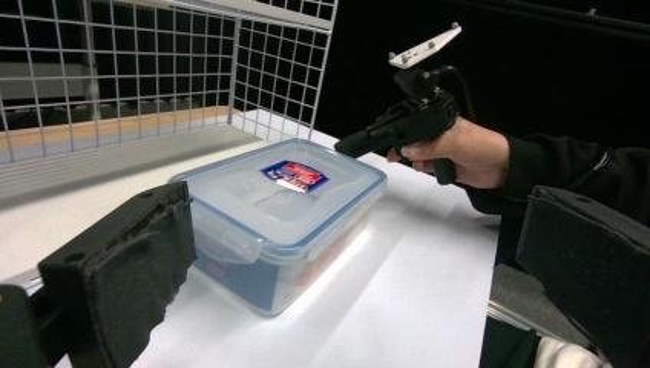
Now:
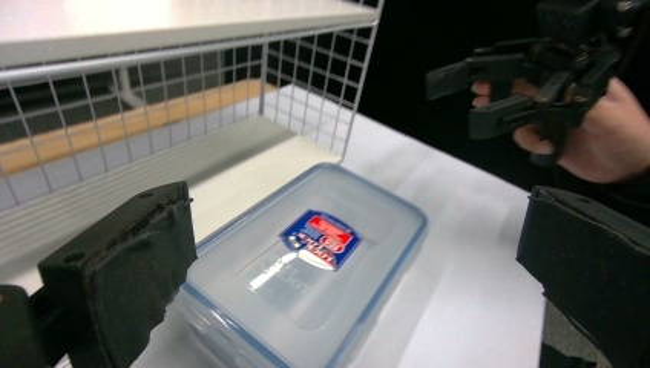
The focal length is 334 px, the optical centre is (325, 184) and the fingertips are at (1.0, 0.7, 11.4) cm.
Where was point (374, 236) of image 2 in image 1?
[341, 179]
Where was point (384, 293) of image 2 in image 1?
[349, 210]
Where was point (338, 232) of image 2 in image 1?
[309, 173]
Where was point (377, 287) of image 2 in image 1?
[344, 207]
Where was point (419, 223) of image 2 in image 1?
[378, 177]
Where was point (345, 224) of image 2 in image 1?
[316, 170]
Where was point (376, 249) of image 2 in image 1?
[342, 186]
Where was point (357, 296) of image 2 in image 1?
[326, 210]
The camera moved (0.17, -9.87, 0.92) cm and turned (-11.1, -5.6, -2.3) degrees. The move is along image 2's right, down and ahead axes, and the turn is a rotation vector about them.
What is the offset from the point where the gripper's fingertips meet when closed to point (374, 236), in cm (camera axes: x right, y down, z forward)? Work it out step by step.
Same point in image 1: (341, 179)
Lens distortion: small
Corrected for the turn = (341, 179) rotated by (11.1, 5.6, 2.3) degrees = (376, 114)
Shift in y = 114 - 236 = -122 px
Pixels from centre = 114 - 184 = -70 px
Depth = (focal length * move down - pixels from centre * move ahead) / shift = (334 * (-9.87) - (-70) * 0.92) / (-122) = (-3296.58 - (-64.4)) / (-122) = -3232.18 / (-122) = 26.5 cm
Right of the camera = (x - centre x) * depth / focal length = (374 - 325) * 26.5 / 334 = 3.9 cm
Down from the camera = (y - centre y) * depth / focal length = (236 - 184) * 26.5 / 334 = 4.1 cm
From the fingertips = (right, down, depth) - fingertips = (3.9, 4.1, 26.5) - (1.0, 0.7, 11.4) = (2.9, 3.4, 15.1) cm
Between the fingers? no
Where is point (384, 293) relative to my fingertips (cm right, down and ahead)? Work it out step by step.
Same point in image 1: (349, 210)
Lens distortion: small
Corrected for the turn = (349, 210) rotated by (11.1, 5.6, 2.3) degrees = (383, 147)
Shift in y = 147 - 293 = -146 px
Pixels from centre = 147 - 184 = -37 px
Depth = (focal length * move down - pixels from centre * move ahead) / shift = (334 * (-9.87) - (-37) * 0.92) / (-146) = (-3296.58 - (-34.04)) / (-146) = -3262.54 / (-146) = 22.3 cm
Right of the camera = (x - centre x) * depth / focal length = (384 - 325) * 22.3 / 334 = 3.9 cm
Down from the camera = (y - centre y) * depth / focal length = (293 - 184) * 22.3 / 334 = 7.3 cm
From the fingertips = (right, down, depth) - fingertips = (3.9, 7.3, 22.3) - (1.0, 0.7, 11.4) = (2.9, 6.6, 10.9) cm
Between the fingers? no
